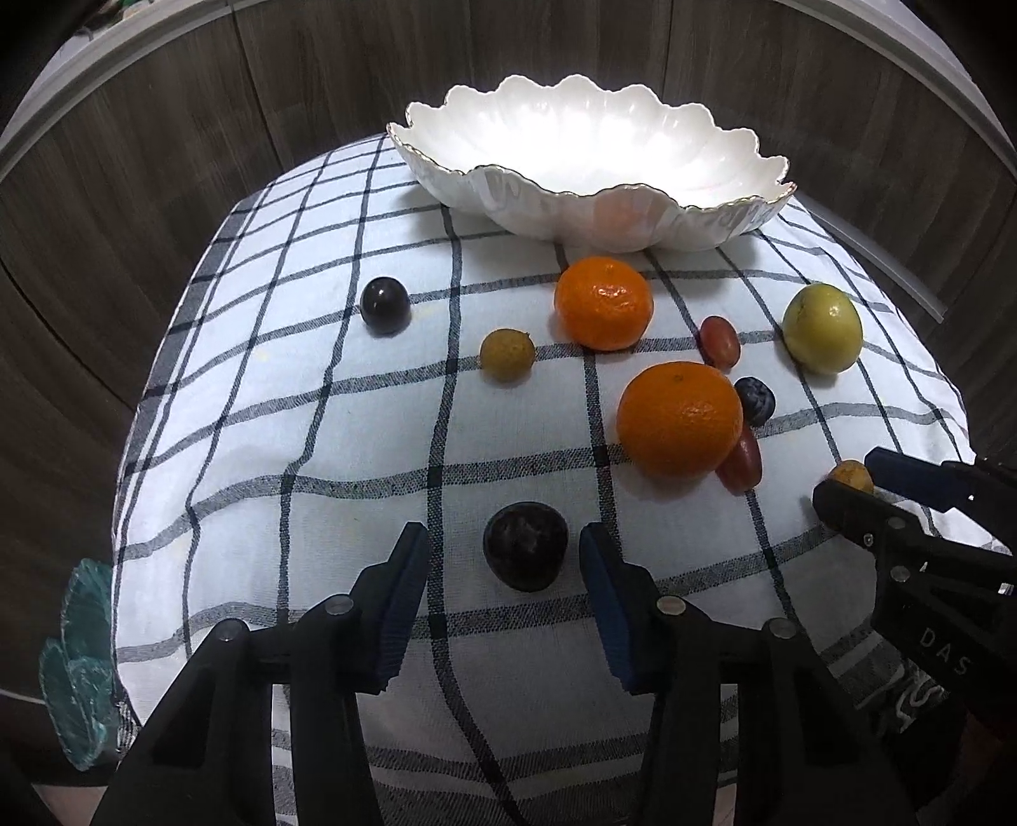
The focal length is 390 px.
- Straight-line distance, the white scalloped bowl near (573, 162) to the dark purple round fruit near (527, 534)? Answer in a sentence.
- The segment joining the white scalloped bowl near (573, 162) and the dark purple round fruit near (527, 534) has a length of 0.310 meters.
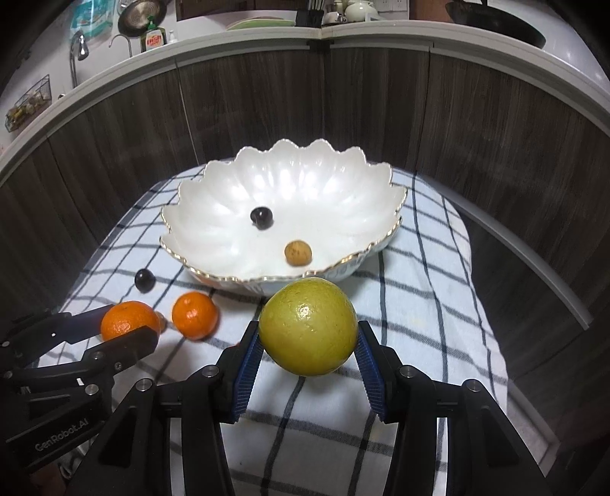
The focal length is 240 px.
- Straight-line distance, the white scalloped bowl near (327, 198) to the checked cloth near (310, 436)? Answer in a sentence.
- The segment joining the white scalloped bowl near (327, 198) and the checked cloth near (310, 436) has a length of 0.291 meters.
